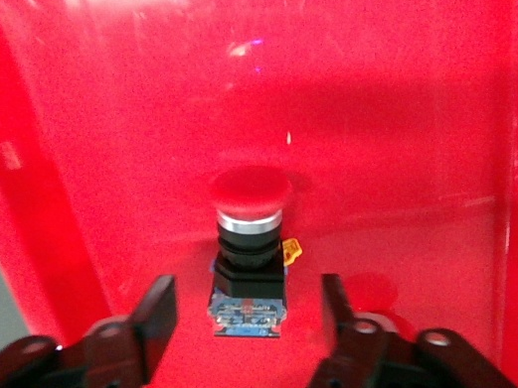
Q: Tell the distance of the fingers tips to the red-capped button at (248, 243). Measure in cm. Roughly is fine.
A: 3
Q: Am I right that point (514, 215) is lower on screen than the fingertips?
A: no
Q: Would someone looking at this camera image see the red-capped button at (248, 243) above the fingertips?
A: yes
